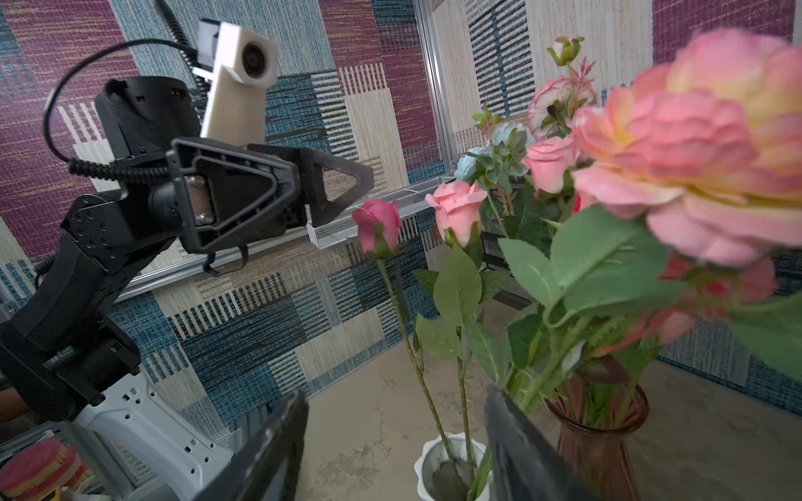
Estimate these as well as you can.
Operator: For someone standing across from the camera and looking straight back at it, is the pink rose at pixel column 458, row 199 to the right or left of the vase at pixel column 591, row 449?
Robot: Right
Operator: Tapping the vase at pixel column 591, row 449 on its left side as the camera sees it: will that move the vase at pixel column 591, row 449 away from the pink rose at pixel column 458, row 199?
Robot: Yes
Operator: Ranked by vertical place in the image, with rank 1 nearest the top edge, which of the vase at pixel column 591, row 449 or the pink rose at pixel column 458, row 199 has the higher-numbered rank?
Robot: The vase
